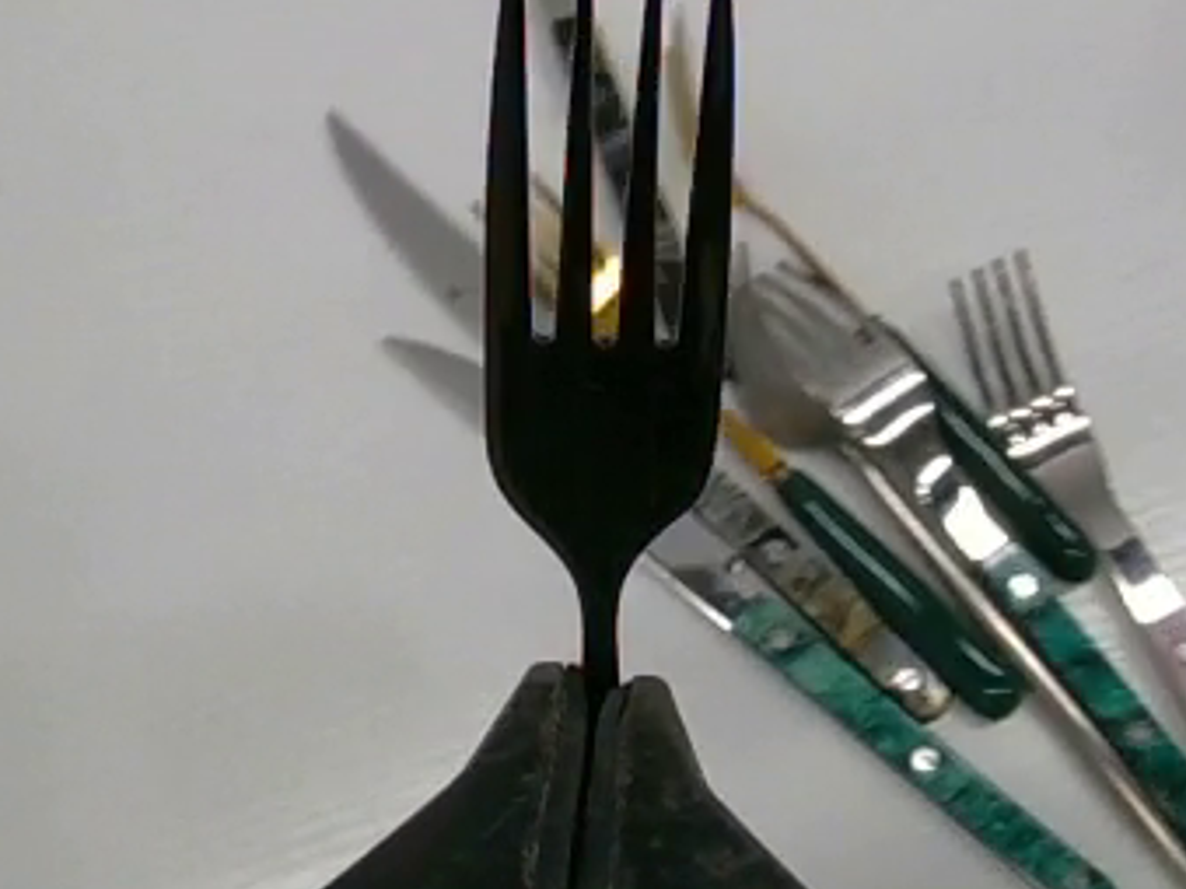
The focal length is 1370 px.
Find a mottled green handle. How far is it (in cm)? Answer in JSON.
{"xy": [767, 628], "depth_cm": 34.5}
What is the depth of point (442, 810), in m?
0.101
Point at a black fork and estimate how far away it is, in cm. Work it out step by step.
Location: (596, 425)
Opposite edges: (489, 330), (723, 338)
Span in pixels = √((723 - 489)² + (338 - 330)²) = 234 px
True span ≈ 2.4 cm
Depth = focal length × true span / span in pixels = 1370 × 2.4 / 234 = 14.1 cm
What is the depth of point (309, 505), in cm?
35.8
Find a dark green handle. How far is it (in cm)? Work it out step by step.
Location: (946, 642)
Opposite edges: (782, 476), (1012, 707)
Span in pixels = √((1012 - 782)² + (707 - 476)²) = 326 px
True span ≈ 8.1 cm
Depth = focal length × true span / span in pixels = 1370 × 8.1 / 326 = 34.0 cm
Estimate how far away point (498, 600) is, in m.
0.352
